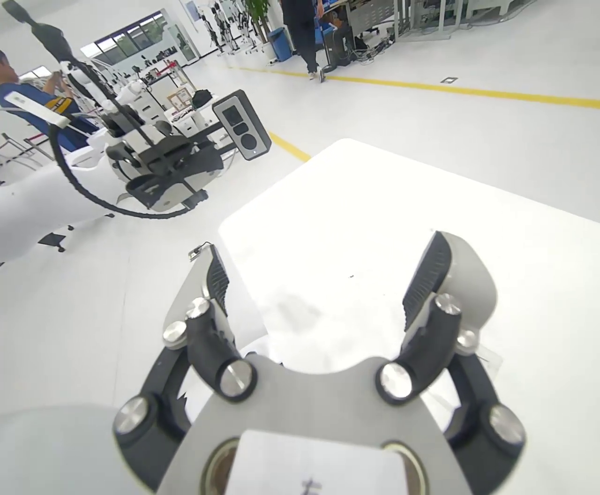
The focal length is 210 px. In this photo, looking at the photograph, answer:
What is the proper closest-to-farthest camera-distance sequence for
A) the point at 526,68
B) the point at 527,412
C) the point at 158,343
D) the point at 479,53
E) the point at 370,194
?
1. the point at 527,412
2. the point at 370,194
3. the point at 158,343
4. the point at 526,68
5. the point at 479,53

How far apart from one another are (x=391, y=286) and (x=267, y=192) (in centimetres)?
53.3

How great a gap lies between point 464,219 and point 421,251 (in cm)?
12.2

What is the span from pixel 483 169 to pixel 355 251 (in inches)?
54.16

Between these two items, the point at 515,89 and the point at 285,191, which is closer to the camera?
the point at 285,191

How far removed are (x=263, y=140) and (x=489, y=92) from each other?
242.3 cm

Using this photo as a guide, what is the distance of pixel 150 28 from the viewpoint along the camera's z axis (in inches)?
203.21

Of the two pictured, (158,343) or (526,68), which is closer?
(158,343)

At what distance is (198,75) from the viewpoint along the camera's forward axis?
5.62 m

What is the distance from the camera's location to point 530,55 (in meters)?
1.91

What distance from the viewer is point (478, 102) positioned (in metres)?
1.75

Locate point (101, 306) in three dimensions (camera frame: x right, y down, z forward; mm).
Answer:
(-1790, 620, 1723)

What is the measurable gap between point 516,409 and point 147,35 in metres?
8.37

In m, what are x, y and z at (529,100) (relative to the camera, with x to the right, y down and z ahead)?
(1.597, -0.994, 1.577)

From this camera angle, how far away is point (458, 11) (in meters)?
2.72

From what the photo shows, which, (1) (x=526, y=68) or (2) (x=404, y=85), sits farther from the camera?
(2) (x=404, y=85)

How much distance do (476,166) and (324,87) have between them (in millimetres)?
2622

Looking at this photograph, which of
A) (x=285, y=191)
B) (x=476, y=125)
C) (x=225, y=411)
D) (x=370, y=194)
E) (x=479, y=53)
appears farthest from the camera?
(x=479, y=53)

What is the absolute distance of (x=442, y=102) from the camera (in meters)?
1.92

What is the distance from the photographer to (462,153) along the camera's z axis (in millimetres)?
1483

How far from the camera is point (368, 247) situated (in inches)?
19.22

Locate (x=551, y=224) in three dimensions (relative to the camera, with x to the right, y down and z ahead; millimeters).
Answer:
(434, -13, 388)

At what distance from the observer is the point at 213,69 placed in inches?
222.97
